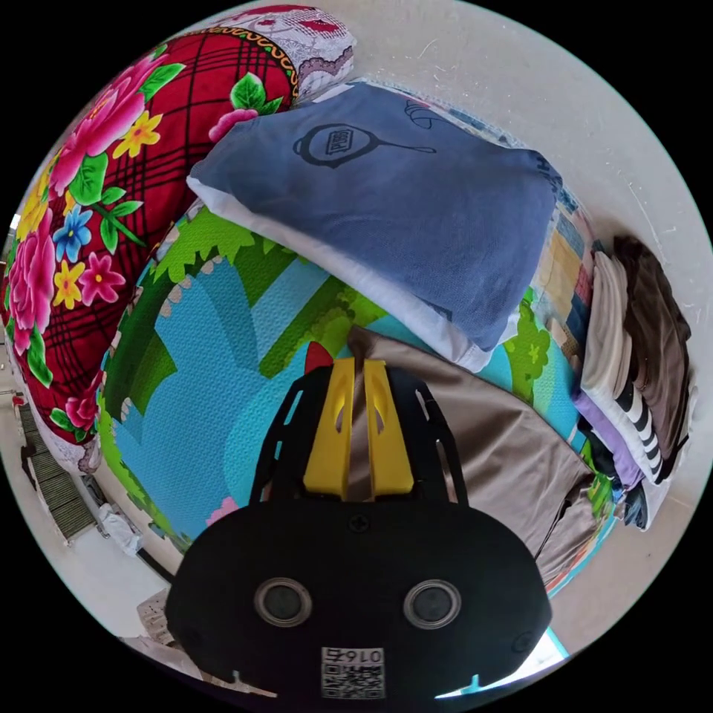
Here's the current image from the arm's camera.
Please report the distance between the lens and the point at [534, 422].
About 25.3 cm.

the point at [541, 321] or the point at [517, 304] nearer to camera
That would be the point at [517, 304].

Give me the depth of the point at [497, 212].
Depth: 17.6 cm.

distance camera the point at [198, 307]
I'd say 25.9 cm.

